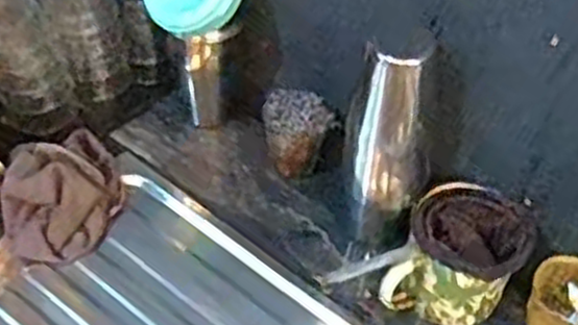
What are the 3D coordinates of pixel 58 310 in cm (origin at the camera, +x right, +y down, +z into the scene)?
(-21.4, 13.8, 75.1)

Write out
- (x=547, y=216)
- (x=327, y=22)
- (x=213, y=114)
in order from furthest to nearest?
(x=213, y=114)
(x=327, y=22)
(x=547, y=216)

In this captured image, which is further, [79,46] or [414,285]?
[79,46]

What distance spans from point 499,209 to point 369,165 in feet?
0.427

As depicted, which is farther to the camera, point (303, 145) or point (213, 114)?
point (213, 114)

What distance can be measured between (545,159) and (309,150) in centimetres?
24.5

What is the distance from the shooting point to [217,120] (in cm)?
92.2

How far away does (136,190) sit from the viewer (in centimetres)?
85.2

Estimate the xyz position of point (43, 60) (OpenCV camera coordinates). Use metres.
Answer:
(-0.240, -0.100, 0.790)

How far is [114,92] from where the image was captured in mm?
904

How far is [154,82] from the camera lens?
95.9 centimetres

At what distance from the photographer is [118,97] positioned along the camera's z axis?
2.996 feet

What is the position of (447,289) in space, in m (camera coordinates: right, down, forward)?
(0.143, 0.114, 0.706)

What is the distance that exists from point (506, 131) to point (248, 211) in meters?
0.299

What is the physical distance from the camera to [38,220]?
777 mm

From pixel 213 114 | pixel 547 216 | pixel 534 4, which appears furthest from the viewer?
pixel 213 114

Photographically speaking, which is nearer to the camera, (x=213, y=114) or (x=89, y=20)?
(x=89, y=20)

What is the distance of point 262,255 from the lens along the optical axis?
0.835m

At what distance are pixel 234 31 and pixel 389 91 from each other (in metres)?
0.223

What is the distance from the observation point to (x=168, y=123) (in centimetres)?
90.6

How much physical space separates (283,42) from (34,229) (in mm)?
310

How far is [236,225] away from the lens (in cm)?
85.4

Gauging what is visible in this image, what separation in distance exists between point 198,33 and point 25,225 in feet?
0.825
